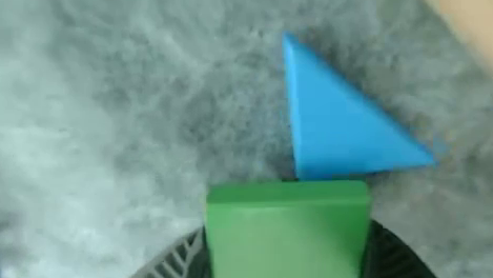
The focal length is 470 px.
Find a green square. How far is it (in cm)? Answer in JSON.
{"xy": [287, 241], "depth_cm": 11.4}
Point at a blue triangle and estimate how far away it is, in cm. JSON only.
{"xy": [346, 136], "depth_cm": 11.3}
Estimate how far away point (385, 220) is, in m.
0.14
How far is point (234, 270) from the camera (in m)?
0.12
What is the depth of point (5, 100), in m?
0.12
